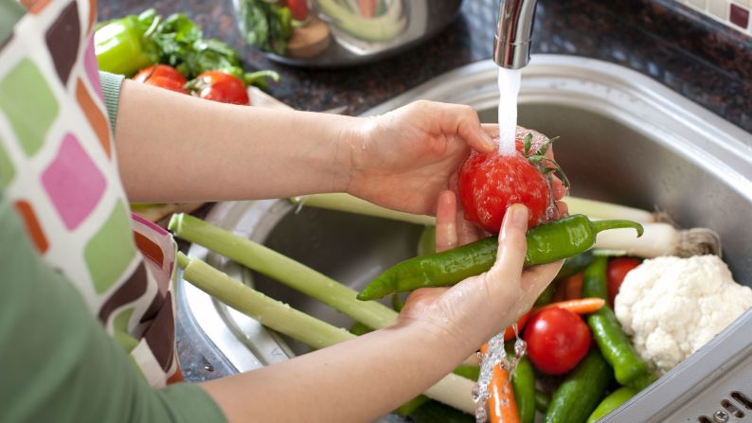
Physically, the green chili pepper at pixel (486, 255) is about 198mm in length.
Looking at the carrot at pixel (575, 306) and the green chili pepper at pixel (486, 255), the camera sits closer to the green chili pepper.
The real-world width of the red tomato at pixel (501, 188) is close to 65mm.
